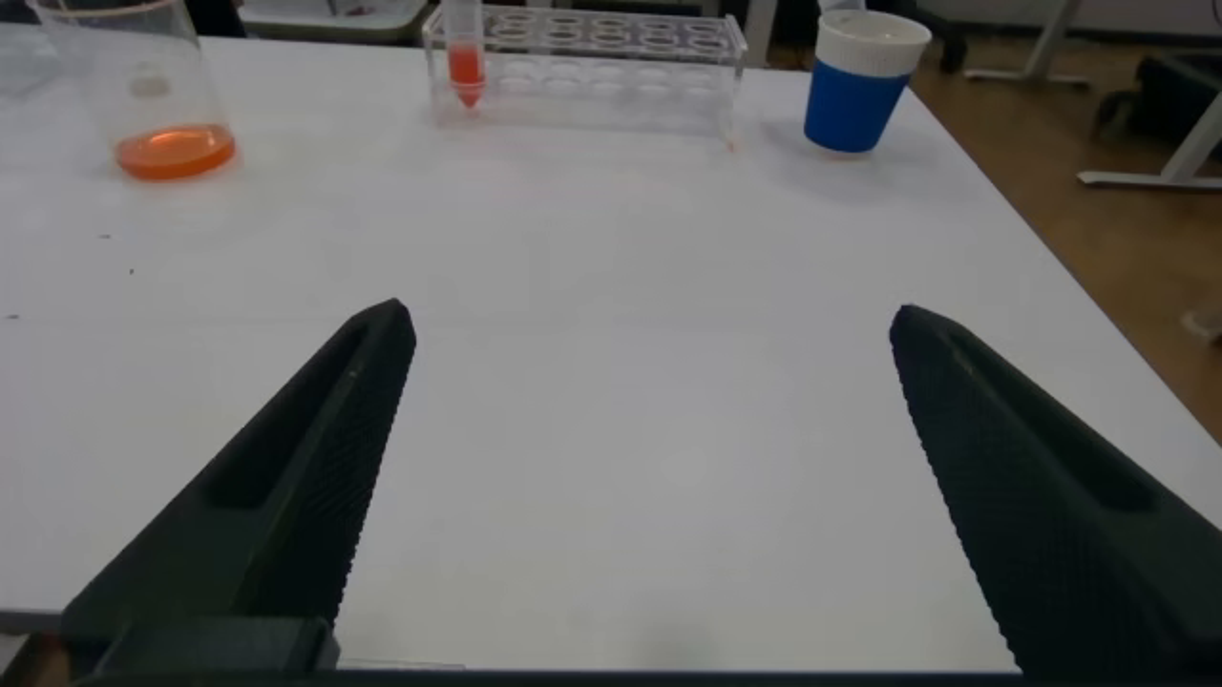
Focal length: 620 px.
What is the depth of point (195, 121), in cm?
40.6
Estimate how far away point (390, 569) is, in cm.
23.2
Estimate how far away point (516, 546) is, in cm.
24.2
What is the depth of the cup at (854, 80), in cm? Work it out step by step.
True span ~ 6.7 cm
Edge pixels: (811, 74), (904, 88)
Apparent span = sqrt((904 - 811)**2 + (88 - 74)**2) = 94 px
Depth = focal length * true span / apparent span = 620 * 6.7 / 94 = 44.2 cm
